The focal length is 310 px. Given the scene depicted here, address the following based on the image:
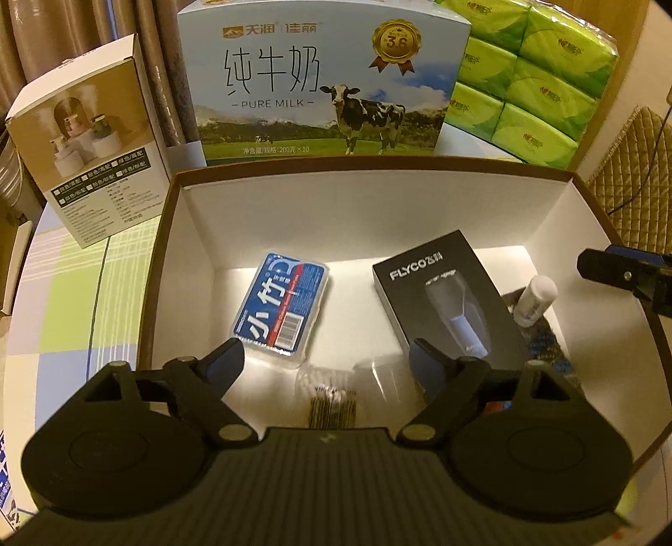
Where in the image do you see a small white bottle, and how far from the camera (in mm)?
(536,300), 196 mm

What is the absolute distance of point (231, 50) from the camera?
0.634 ft

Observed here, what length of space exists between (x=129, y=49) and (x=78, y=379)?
10.57 inches

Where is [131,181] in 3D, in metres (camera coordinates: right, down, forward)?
(-0.178, -0.079, 0.237)

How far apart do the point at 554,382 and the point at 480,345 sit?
11.8 centimetres

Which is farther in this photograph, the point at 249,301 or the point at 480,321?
the point at 249,301

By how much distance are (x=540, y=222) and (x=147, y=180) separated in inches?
14.87

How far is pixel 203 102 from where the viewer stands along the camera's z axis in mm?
226

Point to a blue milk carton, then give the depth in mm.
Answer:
(324,80), 232 mm

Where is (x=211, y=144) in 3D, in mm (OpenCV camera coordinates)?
(-108, -115, 263)

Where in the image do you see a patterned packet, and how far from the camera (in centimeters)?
(546, 349), 20.4 centimeters

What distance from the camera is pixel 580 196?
0.677 feet

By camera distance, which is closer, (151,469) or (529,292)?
(151,469)

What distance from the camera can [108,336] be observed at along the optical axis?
21.4 centimetres

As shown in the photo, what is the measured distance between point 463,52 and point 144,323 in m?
0.31

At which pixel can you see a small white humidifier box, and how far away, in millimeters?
(88,139), 180 millimeters

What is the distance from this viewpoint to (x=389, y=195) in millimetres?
204

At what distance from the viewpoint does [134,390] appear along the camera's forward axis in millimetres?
70

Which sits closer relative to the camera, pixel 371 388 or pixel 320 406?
pixel 320 406

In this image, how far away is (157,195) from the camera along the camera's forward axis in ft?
0.88

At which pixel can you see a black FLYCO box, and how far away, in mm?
(441, 298), 199 mm

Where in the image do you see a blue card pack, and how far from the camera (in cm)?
(280, 305), 21.1 cm

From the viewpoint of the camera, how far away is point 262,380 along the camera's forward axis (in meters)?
0.21
